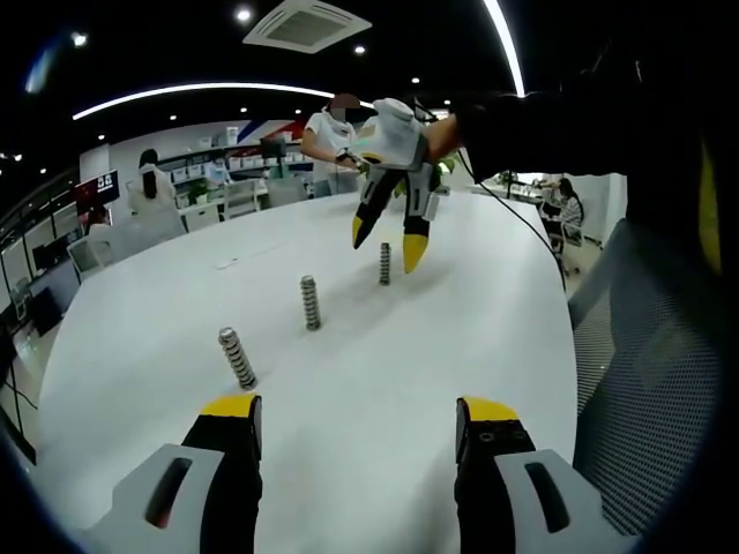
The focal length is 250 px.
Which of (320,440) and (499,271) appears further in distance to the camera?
(499,271)

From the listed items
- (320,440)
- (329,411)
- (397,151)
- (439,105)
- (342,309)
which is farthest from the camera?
(439,105)

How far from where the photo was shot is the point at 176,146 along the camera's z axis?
3.367 metres

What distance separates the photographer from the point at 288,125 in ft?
16.115

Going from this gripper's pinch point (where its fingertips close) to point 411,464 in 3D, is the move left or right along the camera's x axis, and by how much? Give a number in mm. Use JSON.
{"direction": "right", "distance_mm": 27}

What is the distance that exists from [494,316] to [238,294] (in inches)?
13.73

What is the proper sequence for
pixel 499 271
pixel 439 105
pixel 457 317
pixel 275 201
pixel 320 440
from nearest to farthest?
pixel 320 440 < pixel 457 317 < pixel 499 271 < pixel 275 201 < pixel 439 105

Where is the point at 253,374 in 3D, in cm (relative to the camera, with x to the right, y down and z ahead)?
(-9.4, 7.4, 18.5)

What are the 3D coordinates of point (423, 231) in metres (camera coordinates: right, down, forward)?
(0.069, -0.066, 0.274)

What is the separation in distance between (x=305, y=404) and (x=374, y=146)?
257 mm

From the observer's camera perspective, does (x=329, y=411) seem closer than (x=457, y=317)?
Yes

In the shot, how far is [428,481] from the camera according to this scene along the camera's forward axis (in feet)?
0.361

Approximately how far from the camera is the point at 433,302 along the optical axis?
0.295m

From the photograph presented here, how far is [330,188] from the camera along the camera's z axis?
155.9 cm

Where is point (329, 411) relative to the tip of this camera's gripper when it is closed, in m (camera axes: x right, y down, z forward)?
(-0.029, 0.033, 0.048)

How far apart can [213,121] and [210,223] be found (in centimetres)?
366.3

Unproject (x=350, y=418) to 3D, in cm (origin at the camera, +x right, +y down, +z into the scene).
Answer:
(-1.0, 9.4, 15.8)

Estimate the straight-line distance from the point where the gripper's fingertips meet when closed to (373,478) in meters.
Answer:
0.058

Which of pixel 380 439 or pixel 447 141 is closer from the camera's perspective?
pixel 380 439

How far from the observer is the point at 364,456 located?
0.427 feet

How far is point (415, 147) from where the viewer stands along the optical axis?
0.236 metres

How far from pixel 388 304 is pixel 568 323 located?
246 mm

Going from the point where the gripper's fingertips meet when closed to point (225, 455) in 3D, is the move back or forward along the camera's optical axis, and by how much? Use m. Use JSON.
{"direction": "back", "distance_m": 0.058}

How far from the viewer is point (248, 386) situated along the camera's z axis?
0.180m

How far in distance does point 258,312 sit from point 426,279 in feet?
0.783

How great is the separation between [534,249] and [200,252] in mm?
860

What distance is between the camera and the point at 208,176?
3393mm
